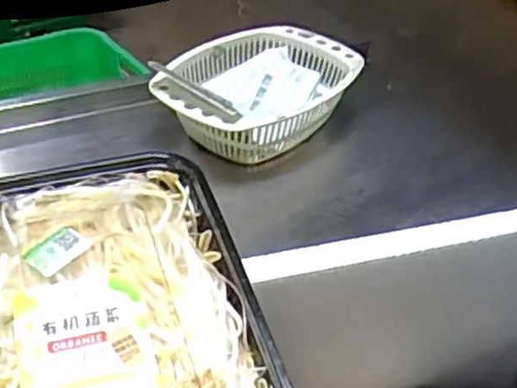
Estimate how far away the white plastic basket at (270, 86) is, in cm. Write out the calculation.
Edges: (178, 120), (364, 56)
Physical span ~ 28.0 cm
Span in pixels = sqrt((364 - 178)**2 + (120 - 56)**2) = 197 px
Focal length ~ 670 px
Depth = focal length * physical span / span in pixels = 670 * 28.0 / 197 = 95.2 cm
